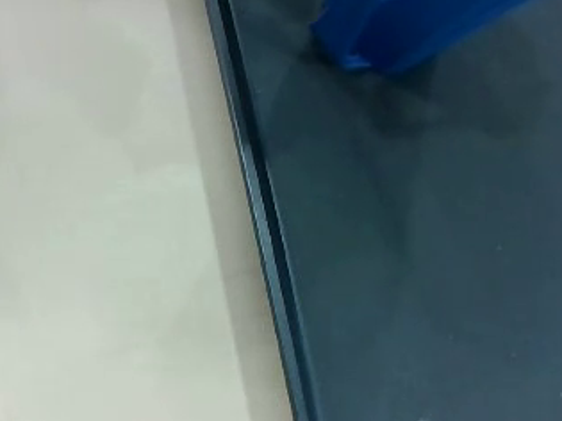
1. Which is further off, pixel (25,179) or pixel (332,165)?
pixel (332,165)
2. Between the tray near (450,286) and pixel (197,131), what's the distance in cm? Number only.
13.1
3. what depth is the tray near (450,286) at
[cm] Number only.
28.3
4. Estimate the distance between the camera and pixel (223,166). [cm] Number only.
26.1
5. What depth does the camera see pixel (272,321) at in cm? Number only.
25.2
6. What's the distance from my viewpoint to pixel (298,141) in cm? Number only.
27.3
